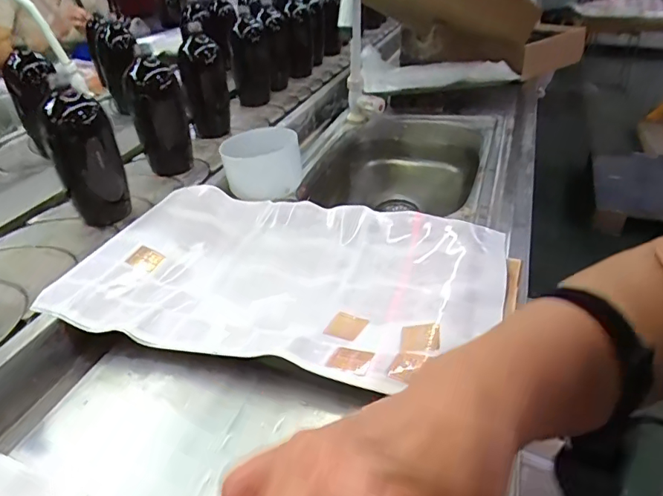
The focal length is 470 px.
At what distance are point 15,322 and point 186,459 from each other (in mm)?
275

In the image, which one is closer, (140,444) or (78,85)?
(140,444)

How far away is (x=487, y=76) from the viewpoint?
119.2 cm

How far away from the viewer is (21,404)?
0.470 m

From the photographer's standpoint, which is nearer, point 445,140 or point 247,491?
point 247,491

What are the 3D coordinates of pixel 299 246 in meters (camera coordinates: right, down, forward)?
(-0.043, -0.003, 0.638)

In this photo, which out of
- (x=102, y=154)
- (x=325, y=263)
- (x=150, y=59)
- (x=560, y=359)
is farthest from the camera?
(x=150, y=59)

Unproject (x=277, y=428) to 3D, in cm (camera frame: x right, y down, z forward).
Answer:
(-4.7, 15.6, 40.8)

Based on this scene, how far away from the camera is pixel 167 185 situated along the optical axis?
80.5 centimetres

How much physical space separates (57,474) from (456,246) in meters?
0.464

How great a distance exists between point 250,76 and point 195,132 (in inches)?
8.99

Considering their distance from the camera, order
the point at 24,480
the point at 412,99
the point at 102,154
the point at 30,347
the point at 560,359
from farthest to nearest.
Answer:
1. the point at 412,99
2. the point at 102,154
3. the point at 30,347
4. the point at 24,480
5. the point at 560,359

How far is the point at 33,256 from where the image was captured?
2.070 feet

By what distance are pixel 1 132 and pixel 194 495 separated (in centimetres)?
99.5

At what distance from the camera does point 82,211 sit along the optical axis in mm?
679

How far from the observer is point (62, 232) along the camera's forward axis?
0.677 m

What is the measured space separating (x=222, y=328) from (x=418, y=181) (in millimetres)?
668

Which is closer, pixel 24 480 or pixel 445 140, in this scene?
pixel 24 480

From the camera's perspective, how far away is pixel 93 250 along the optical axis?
63.1cm

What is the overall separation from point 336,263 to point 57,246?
393 millimetres

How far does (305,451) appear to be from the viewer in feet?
0.561

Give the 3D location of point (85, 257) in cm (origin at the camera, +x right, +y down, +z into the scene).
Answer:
(-32.4, 1.2, 62.1)

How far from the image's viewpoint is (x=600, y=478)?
257 mm
